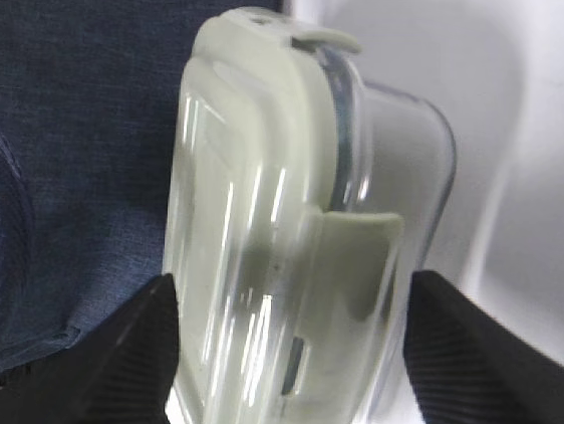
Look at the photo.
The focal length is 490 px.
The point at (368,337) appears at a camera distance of 13.3 cm.
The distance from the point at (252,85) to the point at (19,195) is 8.4 cm.
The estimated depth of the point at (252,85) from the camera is 12.7 cm.
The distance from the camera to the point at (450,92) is 15.8 cm.
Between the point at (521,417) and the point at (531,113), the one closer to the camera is the point at (521,417).
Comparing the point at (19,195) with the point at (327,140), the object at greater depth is the point at (19,195).
